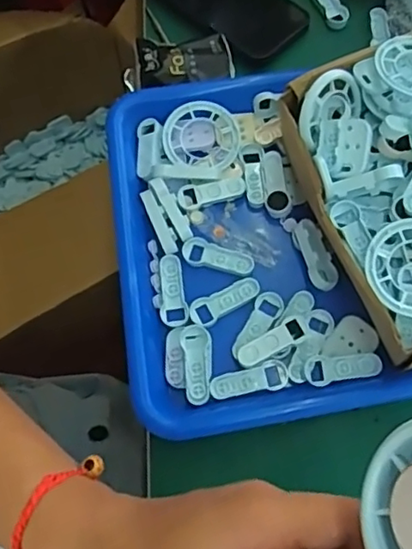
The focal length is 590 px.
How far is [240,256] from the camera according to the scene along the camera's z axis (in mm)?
417

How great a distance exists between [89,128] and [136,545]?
2.547 feet

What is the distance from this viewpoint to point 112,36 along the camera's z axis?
30.08 inches

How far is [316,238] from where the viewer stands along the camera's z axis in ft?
1.308

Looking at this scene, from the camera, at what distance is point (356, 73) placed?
371 millimetres

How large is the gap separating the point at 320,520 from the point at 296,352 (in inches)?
6.82

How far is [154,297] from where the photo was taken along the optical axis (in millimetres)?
404

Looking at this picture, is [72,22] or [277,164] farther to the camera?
[72,22]

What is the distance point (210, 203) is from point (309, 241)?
7.9 centimetres

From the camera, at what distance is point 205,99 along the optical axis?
1.441ft

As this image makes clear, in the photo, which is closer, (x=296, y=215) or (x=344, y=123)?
(x=344, y=123)

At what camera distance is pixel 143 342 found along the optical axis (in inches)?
15.26

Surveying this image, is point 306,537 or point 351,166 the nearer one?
point 306,537

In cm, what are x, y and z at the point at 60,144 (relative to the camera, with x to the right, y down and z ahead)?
(-22.5, -20.3, 90.8)

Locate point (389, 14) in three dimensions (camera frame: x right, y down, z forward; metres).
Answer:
(0.155, -0.220, 0.471)

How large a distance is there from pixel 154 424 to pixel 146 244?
0.124m

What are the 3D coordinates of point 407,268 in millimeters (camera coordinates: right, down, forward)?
(119, -4, 339)

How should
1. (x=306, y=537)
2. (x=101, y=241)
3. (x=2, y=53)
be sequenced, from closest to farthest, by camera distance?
(x=306, y=537)
(x=101, y=241)
(x=2, y=53)

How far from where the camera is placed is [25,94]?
77.6 centimetres

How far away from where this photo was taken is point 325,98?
0.362m

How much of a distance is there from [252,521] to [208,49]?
0.353m

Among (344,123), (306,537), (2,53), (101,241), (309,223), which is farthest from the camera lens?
(2,53)
